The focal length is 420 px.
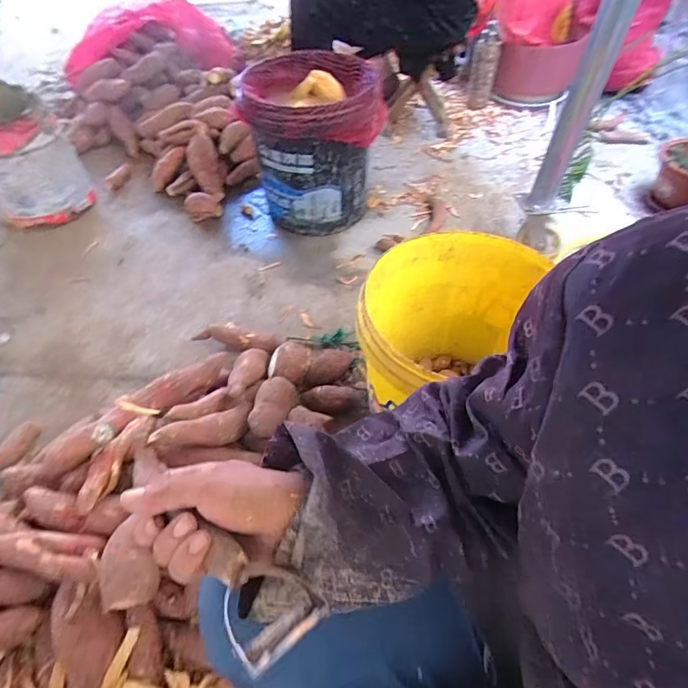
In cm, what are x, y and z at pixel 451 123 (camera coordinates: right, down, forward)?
(42.6, -87.0, 166.6)

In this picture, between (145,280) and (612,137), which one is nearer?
(145,280)

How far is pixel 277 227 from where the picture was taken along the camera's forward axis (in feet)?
4.107

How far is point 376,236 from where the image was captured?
4.046 ft

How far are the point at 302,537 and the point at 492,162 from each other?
1531 mm

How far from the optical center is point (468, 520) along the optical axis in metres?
0.298

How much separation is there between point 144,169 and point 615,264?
1603 mm

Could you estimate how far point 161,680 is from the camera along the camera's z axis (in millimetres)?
559

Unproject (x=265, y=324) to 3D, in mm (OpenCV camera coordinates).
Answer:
(-192, -47, 1031)

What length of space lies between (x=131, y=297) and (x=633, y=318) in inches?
45.92

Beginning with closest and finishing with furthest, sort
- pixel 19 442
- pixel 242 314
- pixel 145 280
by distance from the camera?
pixel 19 442
pixel 242 314
pixel 145 280

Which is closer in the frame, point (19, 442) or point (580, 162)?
point (19, 442)

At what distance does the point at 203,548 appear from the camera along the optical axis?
26.5 centimetres

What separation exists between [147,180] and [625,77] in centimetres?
170.9

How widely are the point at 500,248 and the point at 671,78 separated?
140.4 centimetres

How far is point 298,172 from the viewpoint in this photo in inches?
42.53

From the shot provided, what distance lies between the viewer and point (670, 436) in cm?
16.0

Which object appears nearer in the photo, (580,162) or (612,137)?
(580,162)

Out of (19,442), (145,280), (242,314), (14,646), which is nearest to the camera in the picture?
(14,646)

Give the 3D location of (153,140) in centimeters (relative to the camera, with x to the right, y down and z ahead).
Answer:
(-68.3, -73.0, 151.4)

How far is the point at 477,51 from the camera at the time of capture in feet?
5.033

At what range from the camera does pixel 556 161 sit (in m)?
0.962

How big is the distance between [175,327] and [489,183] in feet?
3.495
